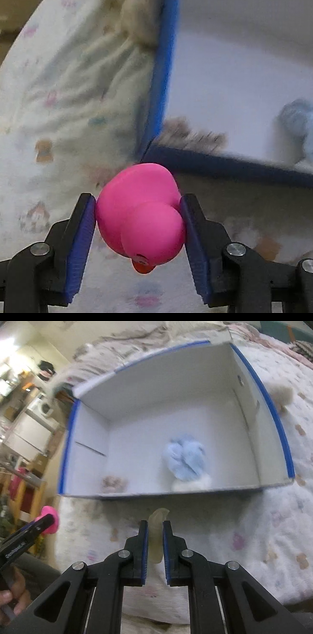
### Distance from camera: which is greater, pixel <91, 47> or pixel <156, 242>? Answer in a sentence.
Between pixel <156, 242> and pixel <91, 47>, the one that lies farther from the camera is pixel <91, 47>.

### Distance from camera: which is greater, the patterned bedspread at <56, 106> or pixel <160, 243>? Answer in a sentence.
Between pixel <160, 243> and the patterned bedspread at <56, 106>, the one that lies farther from the camera is the patterned bedspread at <56, 106>.

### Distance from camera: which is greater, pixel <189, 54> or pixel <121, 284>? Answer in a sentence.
Between pixel <121, 284> and pixel <189, 54>, the one that lies farther from the camera is pixel <189, 54>.

